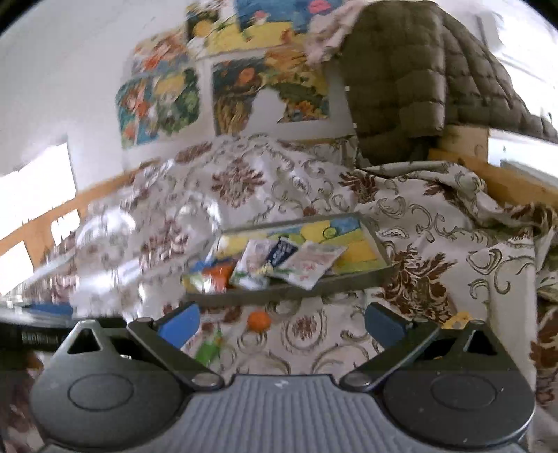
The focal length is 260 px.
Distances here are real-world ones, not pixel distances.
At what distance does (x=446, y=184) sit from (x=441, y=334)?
490 mm

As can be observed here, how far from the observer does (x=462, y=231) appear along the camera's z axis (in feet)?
1.255

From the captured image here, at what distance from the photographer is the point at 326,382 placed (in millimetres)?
55

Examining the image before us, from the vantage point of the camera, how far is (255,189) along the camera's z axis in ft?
2.359

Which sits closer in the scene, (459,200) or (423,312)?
(423,312)

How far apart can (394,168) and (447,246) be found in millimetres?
361

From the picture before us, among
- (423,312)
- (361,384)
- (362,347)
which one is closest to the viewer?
(361,384)

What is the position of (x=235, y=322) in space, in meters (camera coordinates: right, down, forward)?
(-0.074, 0.126, 0.391)

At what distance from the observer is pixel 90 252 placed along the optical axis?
0.543 m

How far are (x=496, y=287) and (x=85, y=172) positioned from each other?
1.859 m

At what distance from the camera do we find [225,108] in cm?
107.9

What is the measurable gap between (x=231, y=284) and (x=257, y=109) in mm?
930

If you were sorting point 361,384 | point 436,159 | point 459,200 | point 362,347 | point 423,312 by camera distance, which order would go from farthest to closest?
point 436,159 > point 459,200 > point 423,312 > point 362,347 > point 361,384

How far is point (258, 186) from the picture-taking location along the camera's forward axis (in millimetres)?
725

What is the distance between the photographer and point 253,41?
0.925 metres

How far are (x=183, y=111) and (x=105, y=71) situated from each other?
0.622 metres

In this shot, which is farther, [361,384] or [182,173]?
[182,173]

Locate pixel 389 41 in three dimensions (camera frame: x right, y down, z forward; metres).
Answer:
(0.312, -0.590, 0.540)

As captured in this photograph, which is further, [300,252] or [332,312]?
[300,252]

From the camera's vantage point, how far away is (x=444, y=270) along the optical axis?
31.2cm

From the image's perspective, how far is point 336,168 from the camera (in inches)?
29.74

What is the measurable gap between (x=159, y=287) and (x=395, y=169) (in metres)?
0.674

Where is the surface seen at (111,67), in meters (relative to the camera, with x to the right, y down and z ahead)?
(-0.957, -0.978, 0.954)
